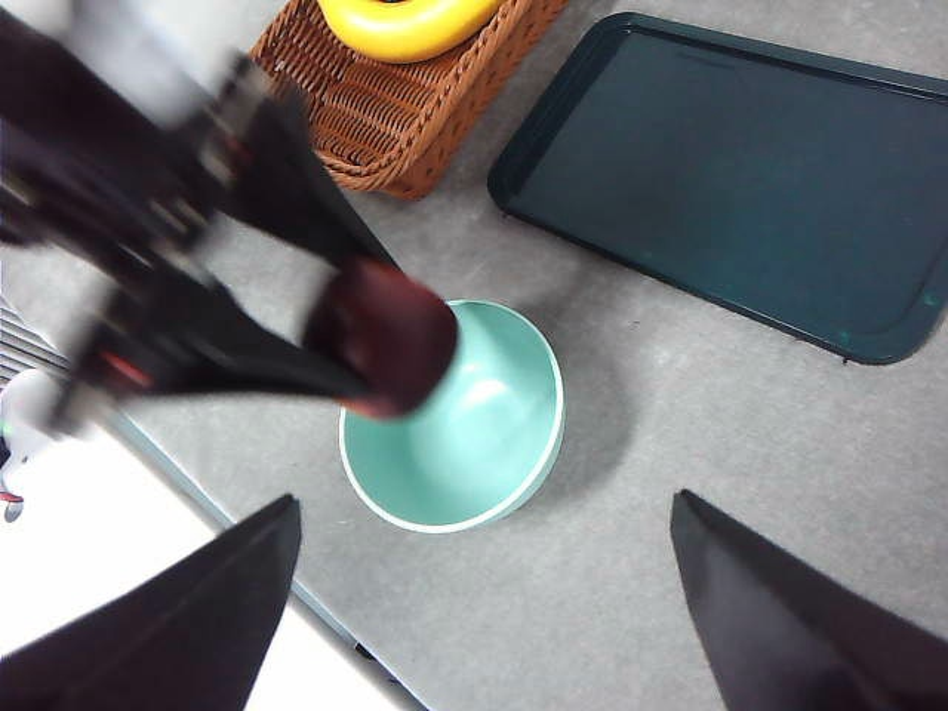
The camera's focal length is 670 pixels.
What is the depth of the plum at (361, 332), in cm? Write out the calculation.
Physical span ~ 5.3 cm
Endpoints: (318, 306), (440, 379)
Span in the image = sqrt((440 - 318)**2 + (379 - 306)**2) = 142 px
Depth = focal length * physical span / span in the image = 670 * 5.3 / 142 = 25.0 cm
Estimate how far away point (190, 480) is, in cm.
44.4
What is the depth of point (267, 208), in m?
0.240
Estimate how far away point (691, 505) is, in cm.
11.3
